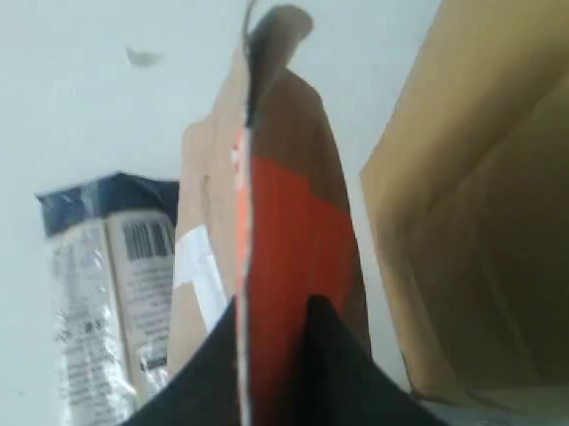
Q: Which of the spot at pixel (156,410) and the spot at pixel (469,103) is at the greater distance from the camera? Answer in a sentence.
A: Measured from the camera, the farther of the spot at pixel (156,410) and the spot at pixel (469,103) is the spot at pixel (469,103).
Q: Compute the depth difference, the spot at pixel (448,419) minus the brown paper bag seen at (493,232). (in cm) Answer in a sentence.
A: The offset in depth of the spot at pixel (448,419) relative to the brown paper bag seen at (493,232) is 11.4 centimeters.
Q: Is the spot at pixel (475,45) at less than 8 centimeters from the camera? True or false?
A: False.
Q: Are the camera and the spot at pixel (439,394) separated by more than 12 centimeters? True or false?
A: True.
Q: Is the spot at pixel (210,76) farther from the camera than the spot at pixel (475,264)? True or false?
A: True.
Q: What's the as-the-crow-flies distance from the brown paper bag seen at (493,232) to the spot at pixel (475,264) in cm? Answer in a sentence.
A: The real-world distance between the brown paper bag seen at (493,232) and the spot at pixel (475,264) is approximately 2.1 centimeters.
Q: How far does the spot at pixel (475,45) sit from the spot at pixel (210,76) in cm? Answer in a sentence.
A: The spot at pixel (475,45) lies at a distance from the spot at pixel (210,76) of about 25.2 centimeters.
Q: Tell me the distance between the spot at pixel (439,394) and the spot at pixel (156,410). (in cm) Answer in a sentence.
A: As the crow flies, the spot at pixel (439,394) to the spot at pixel (156,410) is 22.4 centimeters.
